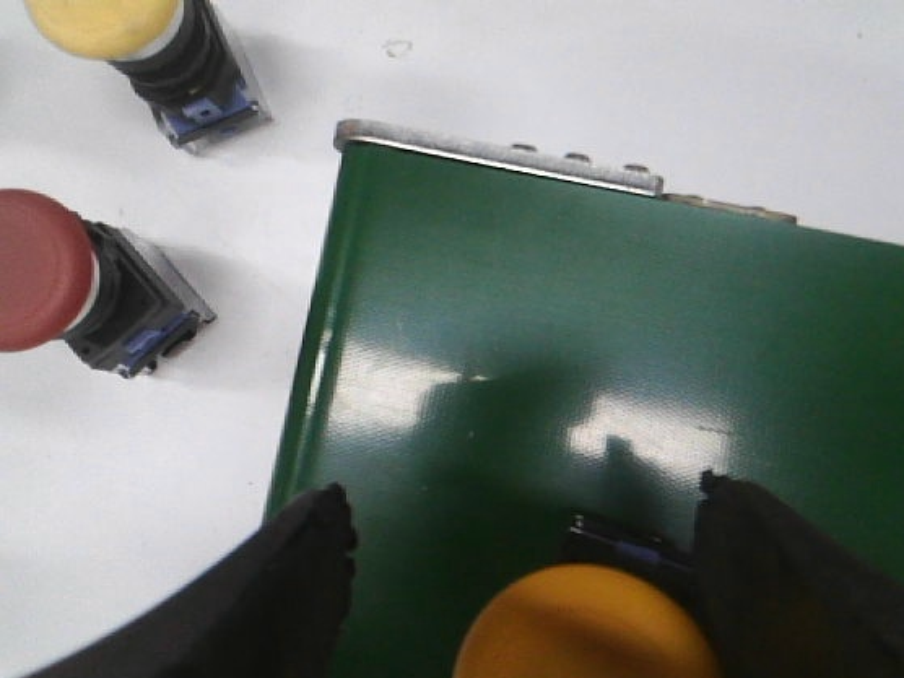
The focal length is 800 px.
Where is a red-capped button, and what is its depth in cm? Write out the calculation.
Pixel: (47, 267)
Edge pixels: (46, 197), (46, 340)
Size in pixels = 340 - 197 = 143 px
Physical size ≈ 3.3 cm
Distance = focal length × physical size / size in pixels = 800 × 3.3 / 143 = 18.5 cm
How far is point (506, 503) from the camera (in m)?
0.186
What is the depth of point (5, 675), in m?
0.250
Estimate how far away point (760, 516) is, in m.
0.103
